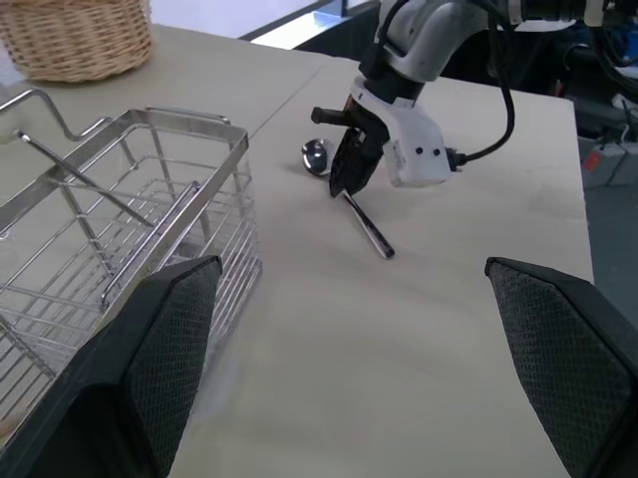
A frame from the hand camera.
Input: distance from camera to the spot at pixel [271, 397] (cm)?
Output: 25.4 cm
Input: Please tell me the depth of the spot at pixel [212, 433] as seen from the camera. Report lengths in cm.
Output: 23.9 cm
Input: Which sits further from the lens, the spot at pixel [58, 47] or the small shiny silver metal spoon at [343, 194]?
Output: The spot at pixel [58, 47]
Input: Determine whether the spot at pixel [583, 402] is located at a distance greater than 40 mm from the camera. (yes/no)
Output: Yes
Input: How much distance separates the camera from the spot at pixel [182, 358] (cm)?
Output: 7.7 cm
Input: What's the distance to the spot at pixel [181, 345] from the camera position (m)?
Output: 0.077 m
